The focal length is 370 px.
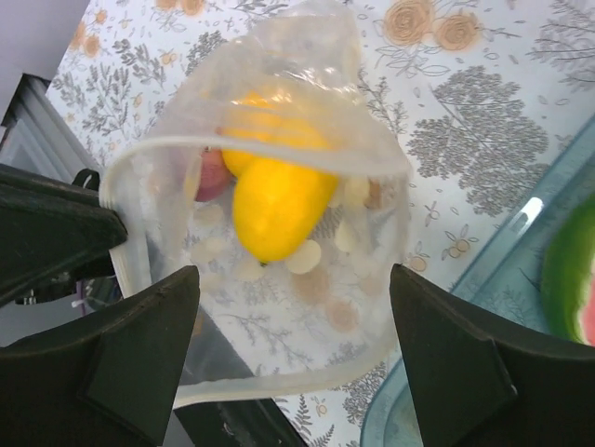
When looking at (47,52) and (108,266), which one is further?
(47,52)

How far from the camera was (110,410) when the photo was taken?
0.080 metres

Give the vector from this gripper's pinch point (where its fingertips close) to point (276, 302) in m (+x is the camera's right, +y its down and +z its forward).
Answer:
(-0.019, 0.053, 0.206)

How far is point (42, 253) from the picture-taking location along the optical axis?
0.379ft

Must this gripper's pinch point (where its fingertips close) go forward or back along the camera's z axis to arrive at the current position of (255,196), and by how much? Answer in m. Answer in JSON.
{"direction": "forward", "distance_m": 0.101}

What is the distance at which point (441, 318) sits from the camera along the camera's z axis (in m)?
0.097

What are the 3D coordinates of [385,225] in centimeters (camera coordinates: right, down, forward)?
(7.4, -0.1, 30.8)

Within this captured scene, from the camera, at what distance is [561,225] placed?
253 millimetres

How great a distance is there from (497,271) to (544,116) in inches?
4.53

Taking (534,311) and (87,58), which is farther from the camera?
(87,58)

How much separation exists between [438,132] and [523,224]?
0.094m

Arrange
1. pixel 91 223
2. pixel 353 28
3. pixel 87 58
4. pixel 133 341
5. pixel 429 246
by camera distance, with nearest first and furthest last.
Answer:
pixel 133 341
pixel 91 223
pixel 429 246
pixel 353 28
pixel 87 58

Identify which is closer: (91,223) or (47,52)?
(91,223)

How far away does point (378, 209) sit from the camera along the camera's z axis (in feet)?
1.016

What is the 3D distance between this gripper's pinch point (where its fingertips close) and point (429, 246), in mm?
179

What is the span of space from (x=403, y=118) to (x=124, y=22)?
0.371 meters

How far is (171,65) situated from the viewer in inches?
16.16

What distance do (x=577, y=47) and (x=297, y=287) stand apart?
0.280 meters

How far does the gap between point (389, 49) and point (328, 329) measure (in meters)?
0.247

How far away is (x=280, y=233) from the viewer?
0.253 m

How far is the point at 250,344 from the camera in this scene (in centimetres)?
36.9

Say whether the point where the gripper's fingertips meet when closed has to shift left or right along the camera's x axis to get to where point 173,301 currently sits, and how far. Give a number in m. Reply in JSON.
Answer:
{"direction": "left", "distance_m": 0.039}

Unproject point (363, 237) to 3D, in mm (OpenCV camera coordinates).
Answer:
(57, 8, 316)

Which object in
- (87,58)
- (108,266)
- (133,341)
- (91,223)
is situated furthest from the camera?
(87,58)

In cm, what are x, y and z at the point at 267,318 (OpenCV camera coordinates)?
(-3.0, 8.9, 36.0)

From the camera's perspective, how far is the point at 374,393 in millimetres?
314

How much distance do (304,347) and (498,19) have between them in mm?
312
